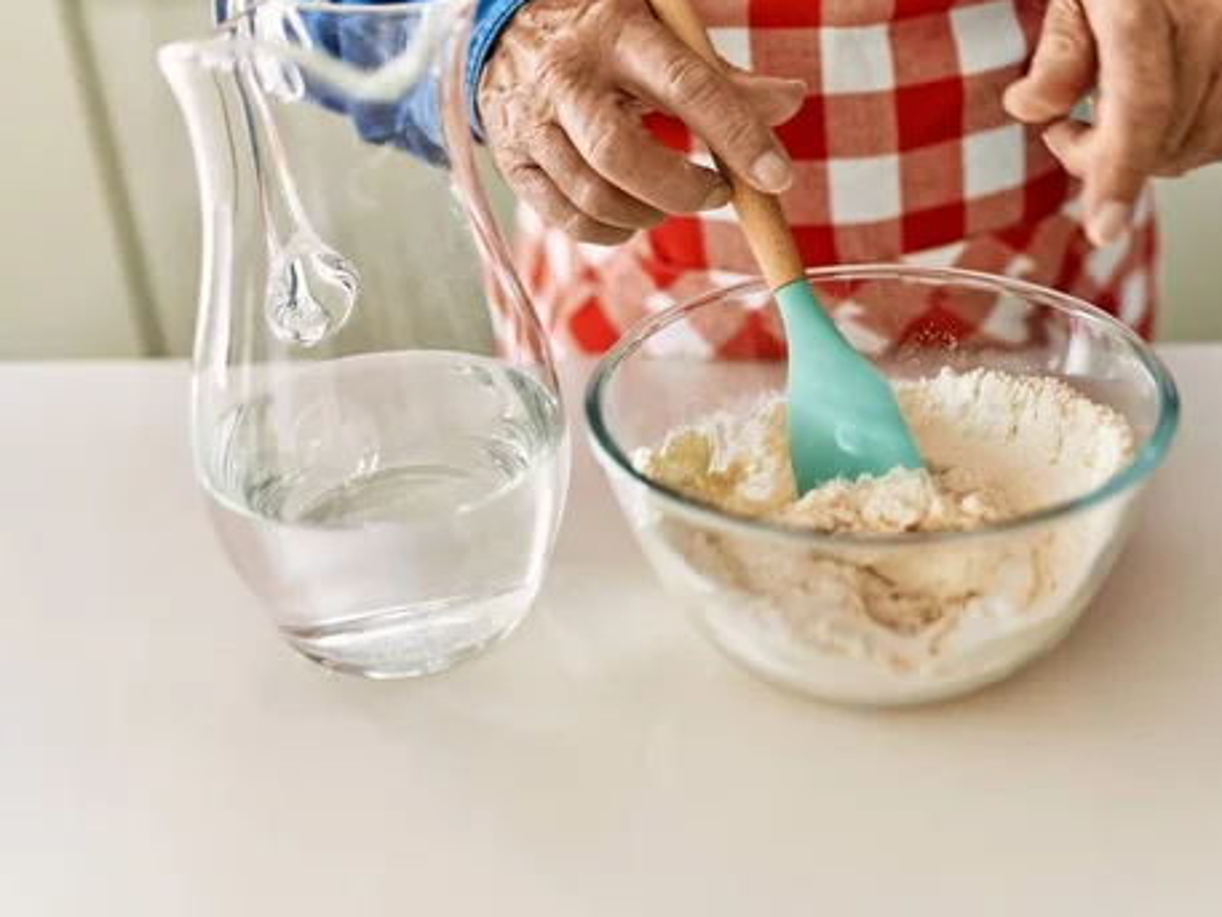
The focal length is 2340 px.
depth of the sweater cuff near [501, 1] (millimetres): 1018
approx. length of the bowl rim (millimetres): 213
